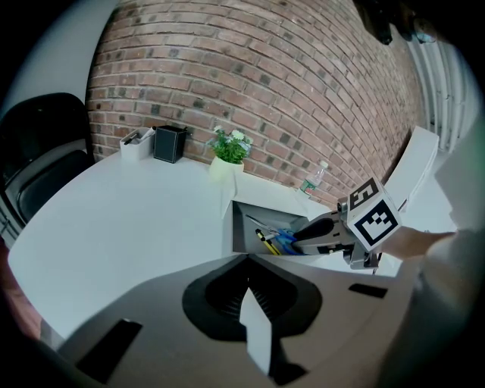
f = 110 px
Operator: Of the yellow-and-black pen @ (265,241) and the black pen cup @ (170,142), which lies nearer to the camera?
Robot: The yellow-and-black pen
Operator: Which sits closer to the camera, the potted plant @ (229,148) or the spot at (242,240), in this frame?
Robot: The spot at (242,240)
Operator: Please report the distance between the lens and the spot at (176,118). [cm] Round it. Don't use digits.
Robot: Thirty-six centimetres
